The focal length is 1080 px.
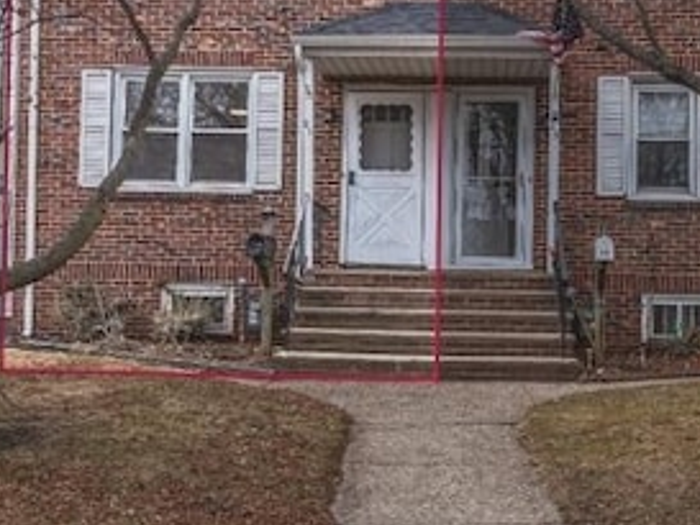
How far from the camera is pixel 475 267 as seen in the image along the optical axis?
39.3 ft

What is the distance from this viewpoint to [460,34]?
10.8 meters

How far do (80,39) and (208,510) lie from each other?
8.43m

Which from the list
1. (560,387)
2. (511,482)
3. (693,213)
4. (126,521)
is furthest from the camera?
(693,213)

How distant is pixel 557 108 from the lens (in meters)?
11.5

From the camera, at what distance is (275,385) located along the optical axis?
9088 mm

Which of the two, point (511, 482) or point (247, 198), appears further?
point (247, 198)

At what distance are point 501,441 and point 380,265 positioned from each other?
17.2ft

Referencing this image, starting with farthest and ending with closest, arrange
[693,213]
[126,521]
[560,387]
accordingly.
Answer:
[693,213] → [560,387] → [126,521]

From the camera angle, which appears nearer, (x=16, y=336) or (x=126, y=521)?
(x=126, y=521)

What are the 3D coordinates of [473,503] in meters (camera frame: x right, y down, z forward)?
(0.65, 1.27, 5.62)

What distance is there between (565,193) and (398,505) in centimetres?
678

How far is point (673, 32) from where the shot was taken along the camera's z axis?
1163 centimetres

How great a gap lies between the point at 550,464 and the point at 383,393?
2.79 m

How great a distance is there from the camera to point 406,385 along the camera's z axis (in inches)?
368

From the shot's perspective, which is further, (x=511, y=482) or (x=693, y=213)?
(x=693, y=213)

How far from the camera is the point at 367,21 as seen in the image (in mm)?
11521

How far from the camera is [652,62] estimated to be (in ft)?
19.2

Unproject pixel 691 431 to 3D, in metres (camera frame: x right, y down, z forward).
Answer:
(2.18, 1.08, 6.70)

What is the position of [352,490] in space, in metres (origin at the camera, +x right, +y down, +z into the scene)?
(0.02, 1.25, 5.92)

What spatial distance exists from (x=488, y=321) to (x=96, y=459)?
5.11m

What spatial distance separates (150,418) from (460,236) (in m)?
5.76

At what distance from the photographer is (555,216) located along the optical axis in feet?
36.5
